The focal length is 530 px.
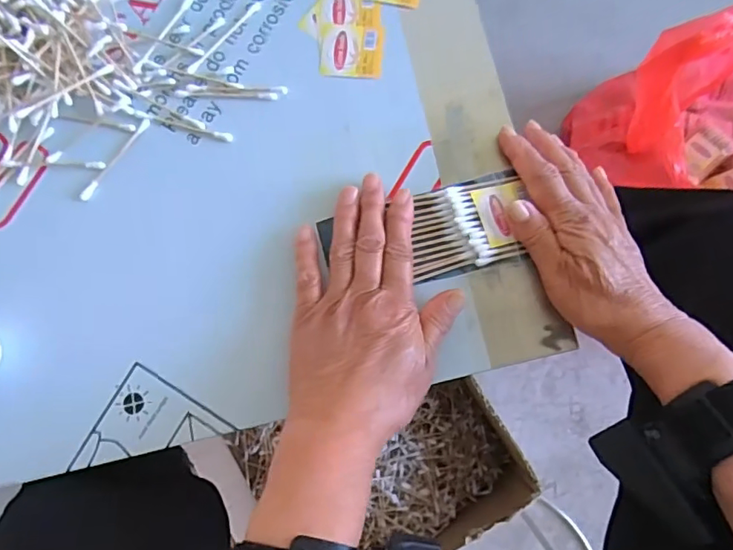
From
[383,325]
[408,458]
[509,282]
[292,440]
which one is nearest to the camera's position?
[292,440]

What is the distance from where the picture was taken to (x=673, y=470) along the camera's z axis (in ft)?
0.94

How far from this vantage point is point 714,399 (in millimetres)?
263

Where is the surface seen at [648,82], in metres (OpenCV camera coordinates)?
(0.287, -0.196, 0.538)

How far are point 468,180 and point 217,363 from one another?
210mm

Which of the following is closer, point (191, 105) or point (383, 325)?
point (383, 325)

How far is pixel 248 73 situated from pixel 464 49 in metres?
0.16

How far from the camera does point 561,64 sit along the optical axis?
84.5 cm

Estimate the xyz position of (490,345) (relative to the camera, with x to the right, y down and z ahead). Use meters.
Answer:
(0.082, 0.046, 0.350)

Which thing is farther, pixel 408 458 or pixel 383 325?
pixel 408 458

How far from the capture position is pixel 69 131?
0.38m

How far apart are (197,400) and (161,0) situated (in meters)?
0.29

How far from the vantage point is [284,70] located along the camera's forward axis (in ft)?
1.25

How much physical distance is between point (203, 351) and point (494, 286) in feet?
0.66

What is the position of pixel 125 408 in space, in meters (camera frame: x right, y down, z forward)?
(-0.161, 0.089, 0.353)

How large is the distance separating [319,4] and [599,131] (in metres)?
0.50

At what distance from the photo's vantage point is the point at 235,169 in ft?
1.22

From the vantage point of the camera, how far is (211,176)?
0.37 meters

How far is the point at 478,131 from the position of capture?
0.37 m

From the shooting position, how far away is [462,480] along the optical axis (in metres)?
0.70

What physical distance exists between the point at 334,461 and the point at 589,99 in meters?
0.71

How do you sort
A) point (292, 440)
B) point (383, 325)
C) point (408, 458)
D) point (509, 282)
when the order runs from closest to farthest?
1. point (292, 440)
2. point (383, 325)
3. point (509, 282)
4. point (408, 458)

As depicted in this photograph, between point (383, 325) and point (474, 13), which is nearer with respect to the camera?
point (383, 325)
